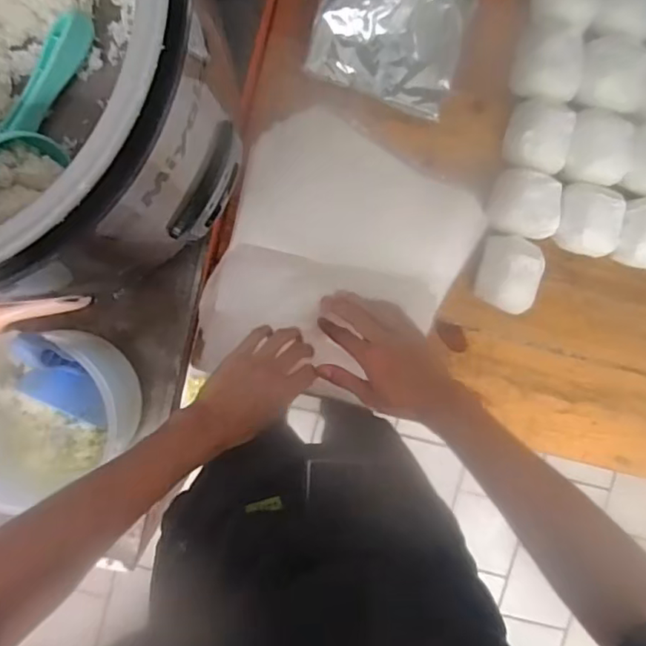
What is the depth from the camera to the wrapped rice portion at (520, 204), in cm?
65.5
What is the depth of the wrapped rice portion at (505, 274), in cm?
67.1
